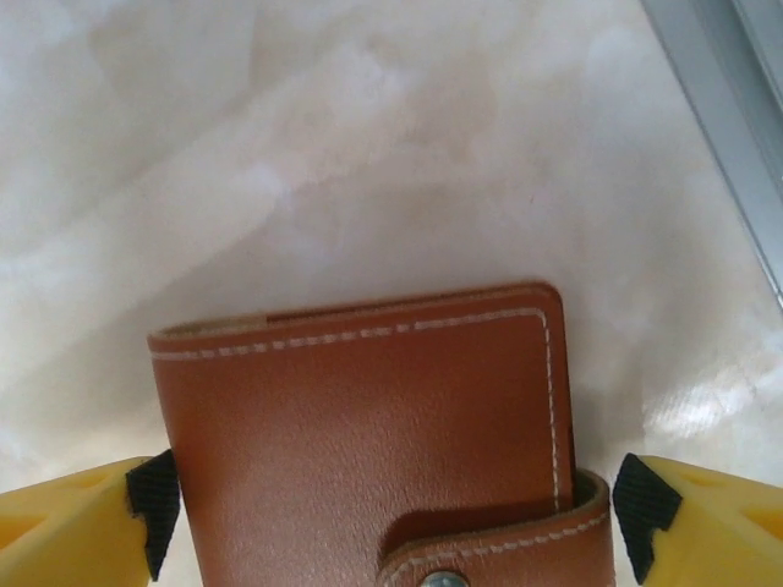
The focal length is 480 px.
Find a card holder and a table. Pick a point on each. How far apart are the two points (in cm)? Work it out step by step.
Card holder: pixel (367, 451), depth ≈ 8.8 cm
Table: pixel (306, 147), depth ≈ 9.3 cm
Gap across the image ≈ 5.8 cm
Depth gap = 9.3 - 8.8 = 0.5 cm
Total distance = sqrt(gap across the image^2 + depth gap^2) = sqrt(5.8^2 + 0.5^2) = 5.8 cm
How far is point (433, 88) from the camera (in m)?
0.09
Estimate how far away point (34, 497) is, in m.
0.07
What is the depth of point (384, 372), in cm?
8.6
